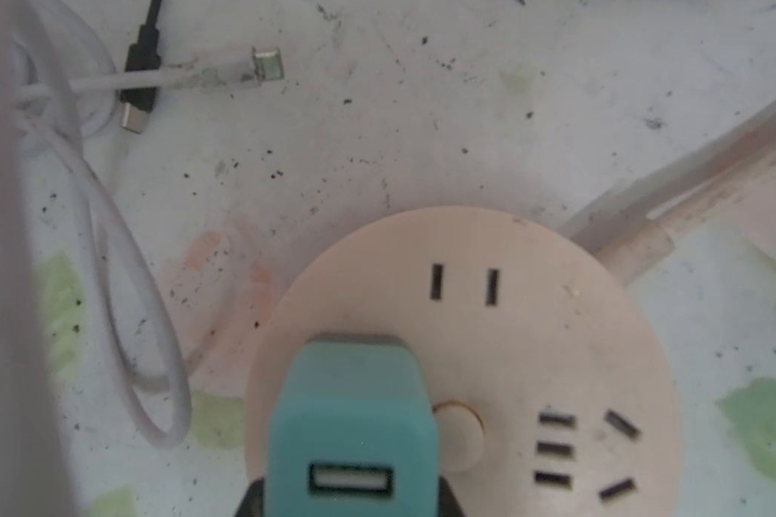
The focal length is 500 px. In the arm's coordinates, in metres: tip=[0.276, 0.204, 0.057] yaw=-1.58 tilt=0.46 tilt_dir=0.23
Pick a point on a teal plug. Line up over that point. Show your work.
Teal plug: pixel (348, 413)
Spot straight below the gripper: (342, 507)
Gap right in the image ≈ 0.003 m
Gap up in the image ≈ 0.024 m
Image right, in the arm's axes = (cos(yaw), sin(yaw)) = (cos(-1.58), sin(-1.58)) = (-0.009, -1.000)
Image up, in the arm's axes = (-sin(yaw), cos(yaw)) = (1.000, -0.009)
Move = gap right * image right + gap up * image up = 0.003 * (-0.009, -1.000) + 0.024 * (1.000, -0.009) = (0.024, -0.003) m
New position = tip + move = (0.276, 0.204) + (0.024, -0.003) = (0.300, 0.201) m
Length of the move = sqrt(0.024^2 + (-0.003)^2) = 0.024 m
Lined up to begin with (within 0.02 m)? 0.024 >= 0.02, so no
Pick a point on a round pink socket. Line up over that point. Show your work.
Round pink socket: pixel (538, 320)
Spot straight below the gripper: (342, 507)
Gap right in the image ≈ 0.042 m
Gap up in the image ≈ 0.029 m
Image right, in the arm's axes = (cos(yaw), sin(yaw)) = (cos(-1.58), sin(-1.58)) = (-0.009, -1.000)
Image up, in the arm's axes = (-sin(yaw), cos(yaw)) = (1.000, -0.009)
Move = gap right * image right + gap up * image up = 0.042 * (-0.009, -1.000) + 0.029 * (1.000, -0.009) = (0.029, -0.042) m
New position = tip + move = (0.276, 0.204) + (0.029, -0.042) = (0.305, 0.162) m
Length of the move = sqrt(0.029^2 + (-0.042)^2) = 0.051 m
Lined up to begin with (within 0.02 m)? 0.051 >= 0.02, so no
